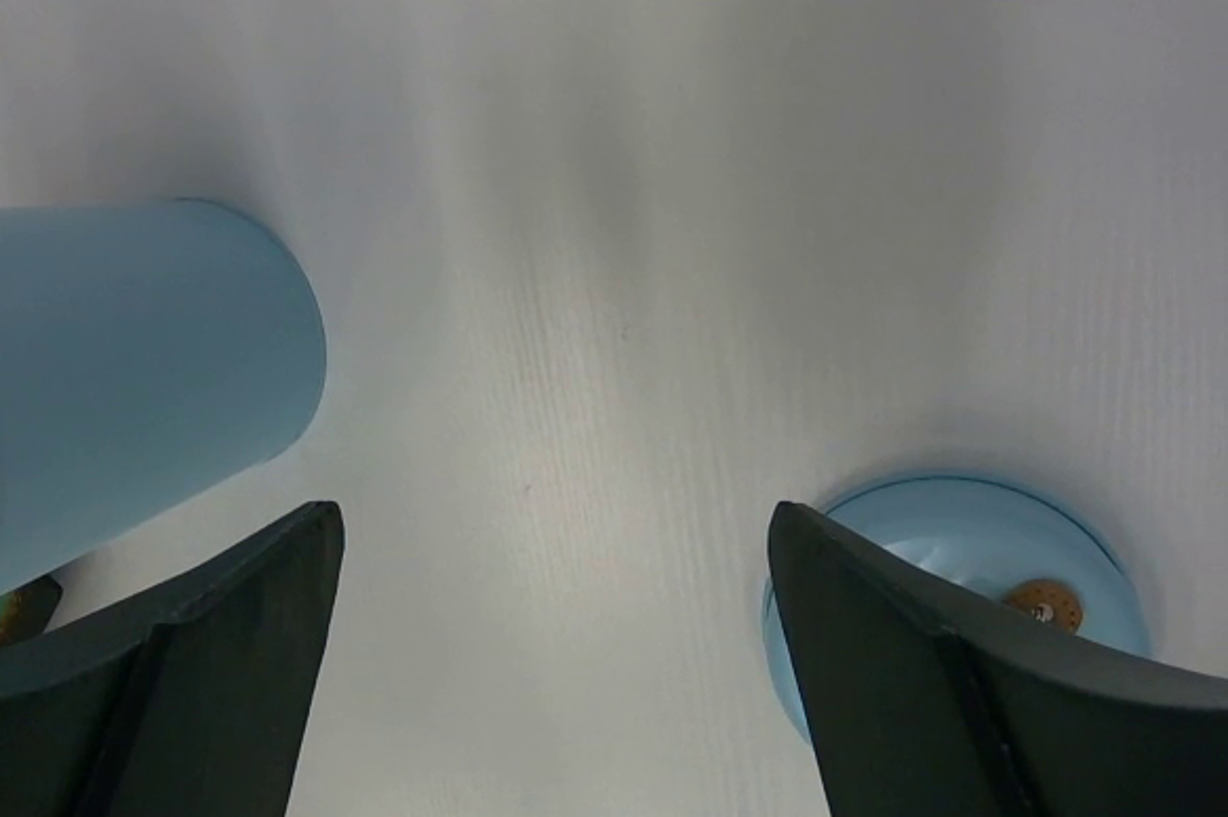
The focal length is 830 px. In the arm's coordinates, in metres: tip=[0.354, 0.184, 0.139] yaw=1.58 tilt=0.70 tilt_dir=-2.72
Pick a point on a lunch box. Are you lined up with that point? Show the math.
Lunch box: at (70, 386)
Where the gripper would land if it went straight down: (685, 387)
Offset right in the picture: about -0.132 m
Offset up in the picture: about 0.015 m
Picture right, in the arm's axes = (cos(yaw), sin(yaw)) = (cos(1.58), sin(1.58)) = (-0.009, 1.000)
Picture up, in the arm's axes = (-sin(yaw), cos(yaw)) = (-1.000, -0.009)
Move = offset right * picture right + offset up * picture up = -0.132 * (-0.009, 1.000) + 0.015 * (-1.000, -0.009) = (-0.014, -0.132) m
Goal = tip + move = (0.354, 0.184) + (-0.014, -0.132) = (0.340, 0.052) m
Length of the move = sqrt((-0.014)^2 + (-0.132)^2) = 0.133 m
Lined up (within 0.02 m)? 0.133 >= 0.02, so no
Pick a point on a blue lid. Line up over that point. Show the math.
Blue lid: at (976, 533)
Where the gripper would land if it went straight down: (685, 387)
Offset right in the picture: about 0.087 m
Offset up in the picture: about -0.034 m
Picture right, in the arm's axes = (cos(yaw), sin(yaw)) = (cos(1.58), sin(1.58)) = (-0.009, 1.000)
Picture up, in the arm's axes = (-sin(yaw), cos(yaw)) = (-1.000, -0.009)
Move = offset right * picture right + offset up * picture up = 0.087 * (-0.009, 1.000) + (-0.034) * (-1.000, -0.009) = (0.033, 0.087) m
Goal = tip + move = (0.354, 0.184) + (0.033, 0.087) = (0.387, 0.271) m
Length of the move = sqrt(0.033^2 + 0.087^2) = 0.093 m
Lined up already (within 0.02 m)? 0.093 >= 0.02, so no
